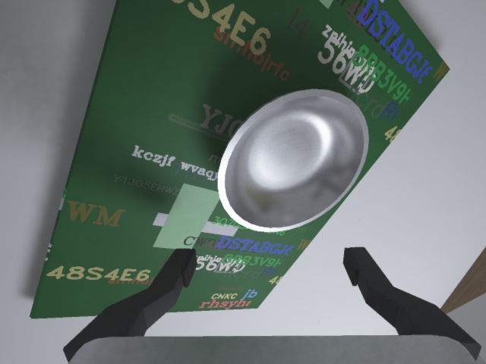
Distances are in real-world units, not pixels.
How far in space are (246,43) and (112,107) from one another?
0.060 meters

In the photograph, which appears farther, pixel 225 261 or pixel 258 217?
pixel 225 261

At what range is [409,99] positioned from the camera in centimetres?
14.6

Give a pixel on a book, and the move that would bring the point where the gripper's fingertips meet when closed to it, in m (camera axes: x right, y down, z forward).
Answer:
(185, 126), offset (-0.040, -0.064, -0.011)

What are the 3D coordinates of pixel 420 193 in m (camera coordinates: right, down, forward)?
(0.178, 0.012, 0.234)

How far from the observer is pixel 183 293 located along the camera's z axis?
0.626ft

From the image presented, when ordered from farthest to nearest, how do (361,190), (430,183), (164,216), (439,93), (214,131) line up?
(430,183)
(361,190)
(439,93)
(164,216)
(214,131)

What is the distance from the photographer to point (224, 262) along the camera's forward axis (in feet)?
0.606

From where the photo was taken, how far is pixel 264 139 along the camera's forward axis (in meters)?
0.129

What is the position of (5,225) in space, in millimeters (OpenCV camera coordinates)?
(-116, 21, 136)

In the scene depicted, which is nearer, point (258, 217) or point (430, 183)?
point (258, 217)

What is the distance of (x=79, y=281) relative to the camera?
15.5 centimetres

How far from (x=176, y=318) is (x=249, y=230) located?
12.3cm

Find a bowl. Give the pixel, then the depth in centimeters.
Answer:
[292, 160], 14.3 centimeters

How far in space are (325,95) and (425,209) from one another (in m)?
0.231

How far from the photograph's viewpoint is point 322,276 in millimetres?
269

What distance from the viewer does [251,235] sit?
17.6 centimetres

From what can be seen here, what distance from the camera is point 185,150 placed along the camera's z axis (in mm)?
126

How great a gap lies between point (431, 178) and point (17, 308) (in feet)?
1.096
